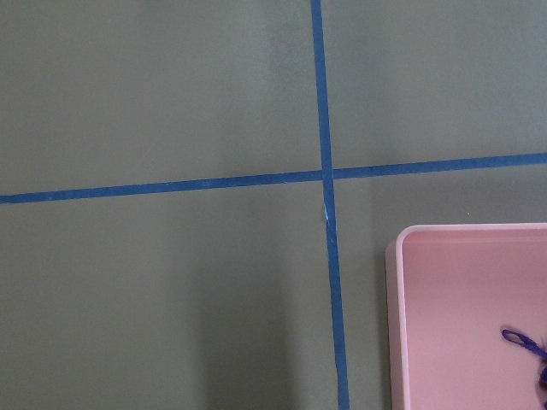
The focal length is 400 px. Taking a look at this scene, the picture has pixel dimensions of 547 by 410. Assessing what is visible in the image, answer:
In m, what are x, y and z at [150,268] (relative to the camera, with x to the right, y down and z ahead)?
(-0.124, 0.065, 0.395)

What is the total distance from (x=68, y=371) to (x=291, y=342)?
0.225 meters

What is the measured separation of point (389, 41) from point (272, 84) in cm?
12.3

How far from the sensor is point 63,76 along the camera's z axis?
0.427 meters

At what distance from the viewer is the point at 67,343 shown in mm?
397

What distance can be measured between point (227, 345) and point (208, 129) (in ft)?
0.704

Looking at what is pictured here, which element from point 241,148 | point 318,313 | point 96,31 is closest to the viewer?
point 318,313

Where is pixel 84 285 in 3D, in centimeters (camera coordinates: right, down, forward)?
(-19.3, 8.3, 40.1)

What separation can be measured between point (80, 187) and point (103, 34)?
0.550 ft

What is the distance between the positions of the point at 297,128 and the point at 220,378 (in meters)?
0.254

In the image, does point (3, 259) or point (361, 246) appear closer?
point (361, 246)

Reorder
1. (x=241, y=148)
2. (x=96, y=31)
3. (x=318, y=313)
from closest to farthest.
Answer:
(x=318, y=313) → (x=241, y=148) → (x=96, y=31)

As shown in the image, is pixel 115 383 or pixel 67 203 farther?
pixel 67 203

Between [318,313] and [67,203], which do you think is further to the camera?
[67,203]

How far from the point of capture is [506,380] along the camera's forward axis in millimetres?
346

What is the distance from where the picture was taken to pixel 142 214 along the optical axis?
402 mm

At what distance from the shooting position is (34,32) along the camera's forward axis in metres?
0.437

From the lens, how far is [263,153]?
394 millimetres

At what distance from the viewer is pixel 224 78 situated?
40.6cm

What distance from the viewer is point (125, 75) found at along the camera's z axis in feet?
1.374

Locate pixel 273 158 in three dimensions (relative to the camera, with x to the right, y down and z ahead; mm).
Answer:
(-1, -45, 393)

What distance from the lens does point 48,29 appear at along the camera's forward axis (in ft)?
1.428

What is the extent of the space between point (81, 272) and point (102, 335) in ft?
0.218
